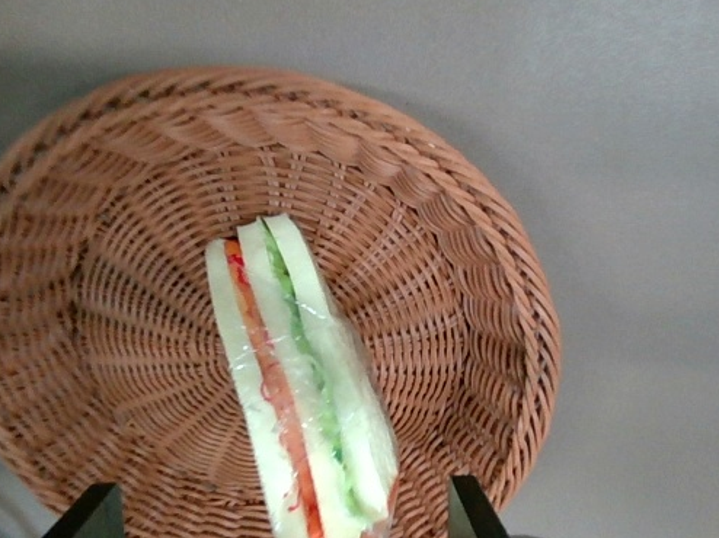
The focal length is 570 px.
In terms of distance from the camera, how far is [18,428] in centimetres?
29.1

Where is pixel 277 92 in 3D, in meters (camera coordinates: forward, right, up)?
(0.222, -0.032, 0.068)

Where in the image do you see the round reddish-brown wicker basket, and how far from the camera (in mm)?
(67,304), 304 mm

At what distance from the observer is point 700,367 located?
32.1cm

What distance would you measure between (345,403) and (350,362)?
0.02 m

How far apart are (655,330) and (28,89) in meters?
0.35

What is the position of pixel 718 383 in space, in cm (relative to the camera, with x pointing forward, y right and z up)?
(32.4, 21.0, -6.7)

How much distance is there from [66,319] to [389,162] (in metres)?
0.20

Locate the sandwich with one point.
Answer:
(300, 403)

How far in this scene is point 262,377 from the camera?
233 millimetres

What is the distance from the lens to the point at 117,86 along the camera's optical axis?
224 millimetres

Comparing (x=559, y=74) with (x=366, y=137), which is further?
(x=559, y=74)

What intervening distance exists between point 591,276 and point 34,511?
395 millimetres

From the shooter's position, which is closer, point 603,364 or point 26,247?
point 26,247

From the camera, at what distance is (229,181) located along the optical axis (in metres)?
0.28

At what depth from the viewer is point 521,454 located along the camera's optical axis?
0.909ft

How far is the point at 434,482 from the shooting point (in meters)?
0.32

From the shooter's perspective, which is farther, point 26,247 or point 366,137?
point 26,247

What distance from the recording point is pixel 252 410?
0.23 m
